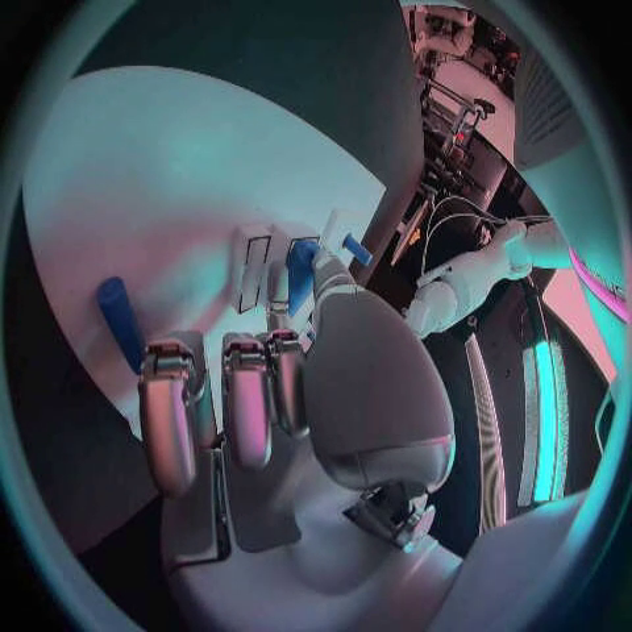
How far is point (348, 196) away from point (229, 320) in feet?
0.558

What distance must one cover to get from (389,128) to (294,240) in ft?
0.629

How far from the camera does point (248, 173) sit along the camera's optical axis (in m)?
0.087

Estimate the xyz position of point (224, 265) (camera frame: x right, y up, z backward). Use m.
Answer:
(-0.060, 0.027, -0.112)

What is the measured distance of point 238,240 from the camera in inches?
4.32

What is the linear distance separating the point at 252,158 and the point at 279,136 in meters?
0.022

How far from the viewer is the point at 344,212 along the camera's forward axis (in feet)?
0.673

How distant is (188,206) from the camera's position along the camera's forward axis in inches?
2.78

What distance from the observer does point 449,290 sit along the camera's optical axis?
12.05 inches

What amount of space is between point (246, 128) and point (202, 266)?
0.070 m

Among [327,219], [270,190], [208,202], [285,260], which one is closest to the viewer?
[208,202]

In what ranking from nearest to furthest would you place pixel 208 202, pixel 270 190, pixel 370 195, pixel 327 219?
1. pixel 208 202
2. pixel 270 190
3. pixel 327 219
4. pixel 370 195

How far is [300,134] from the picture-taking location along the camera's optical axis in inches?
3.79

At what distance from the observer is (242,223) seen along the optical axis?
105mm

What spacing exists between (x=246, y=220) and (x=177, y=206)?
1.87 inches

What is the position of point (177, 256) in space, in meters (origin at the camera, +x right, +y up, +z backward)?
(-0.075, 0.026, -0.079)

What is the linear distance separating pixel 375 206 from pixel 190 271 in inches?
11.89

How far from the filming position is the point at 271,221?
125mm

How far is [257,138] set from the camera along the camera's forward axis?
0.254ft

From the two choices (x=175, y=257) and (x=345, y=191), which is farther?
(x=345, y=191)

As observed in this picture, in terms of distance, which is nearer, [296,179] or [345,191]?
[296,179]

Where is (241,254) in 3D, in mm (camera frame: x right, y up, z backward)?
(-48, 32, -112)

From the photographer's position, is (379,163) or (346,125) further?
(379,163)
